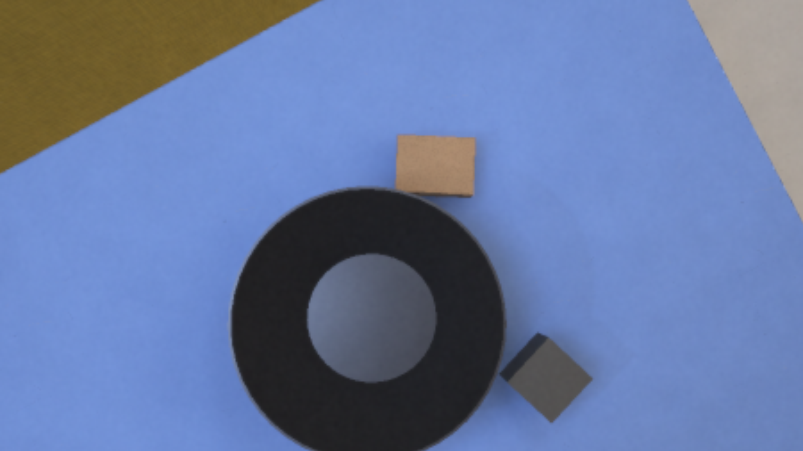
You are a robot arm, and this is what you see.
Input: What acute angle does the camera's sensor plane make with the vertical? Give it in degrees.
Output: 86
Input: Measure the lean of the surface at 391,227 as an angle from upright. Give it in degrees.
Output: 30
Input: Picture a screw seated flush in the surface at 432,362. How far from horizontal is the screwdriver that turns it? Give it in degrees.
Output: 32
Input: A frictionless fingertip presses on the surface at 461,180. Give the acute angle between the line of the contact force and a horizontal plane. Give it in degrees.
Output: 90
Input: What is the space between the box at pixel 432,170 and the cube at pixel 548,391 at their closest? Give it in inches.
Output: 4.8
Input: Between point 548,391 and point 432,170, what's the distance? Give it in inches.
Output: 7.5
